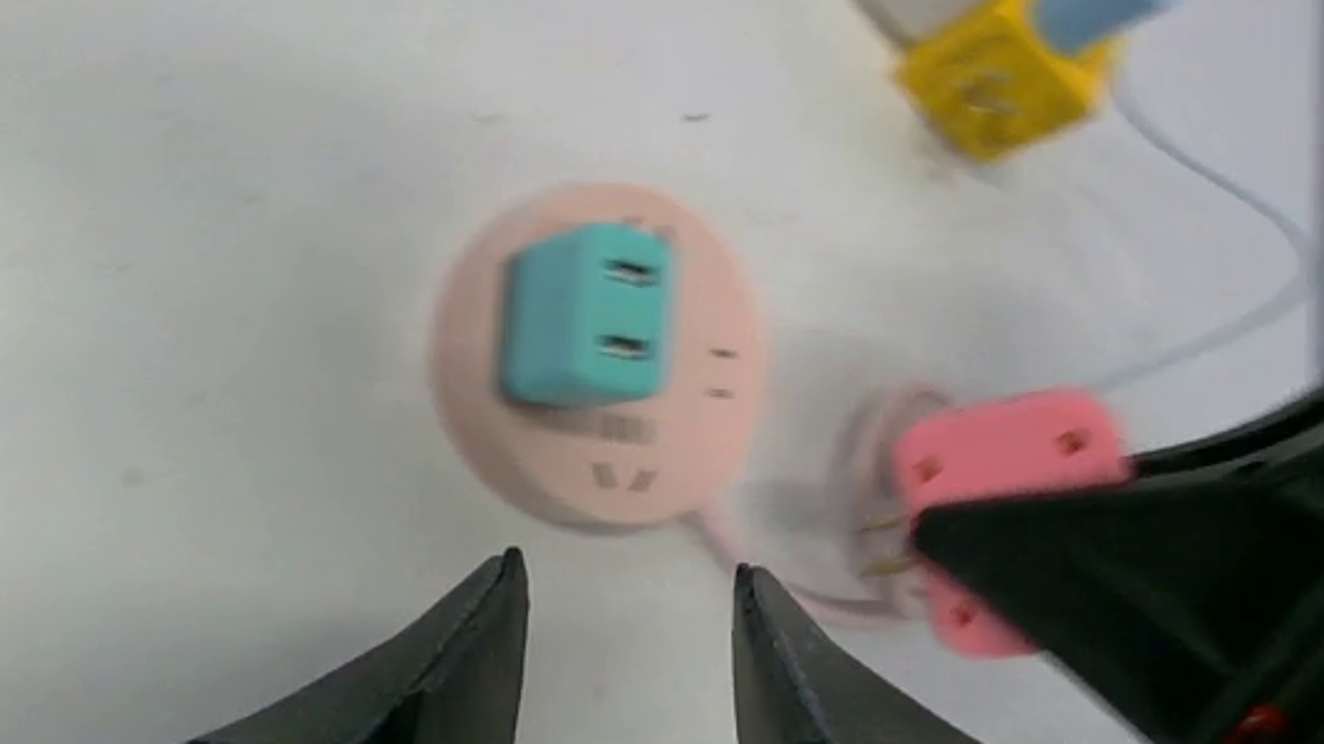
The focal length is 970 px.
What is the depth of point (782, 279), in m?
0.36
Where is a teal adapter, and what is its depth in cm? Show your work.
Position in the image: (583, 316)
Edges: (581, 405), (595, 224)
Size in the image = √((595 - 581)² + (405 - 224)²) = 182 px
Actual size ≈ 4.2 cm
Distance from the camera = focal length · actual size / size in the image = 970 · 4.2 / 182 = 22.4 cm
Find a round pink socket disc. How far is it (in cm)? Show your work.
Position in the image: (653, 460)
Edges: (598, 184), (598, 527)
Size in the image = 527 - 184 = 343 px
Actual size ≈ 10.0 cm
Distance from the camera = focal length · actual size / size in the image = 970 · 10.0 / 343 = 28.3 cm
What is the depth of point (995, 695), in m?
0.43
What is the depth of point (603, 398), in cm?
23.4
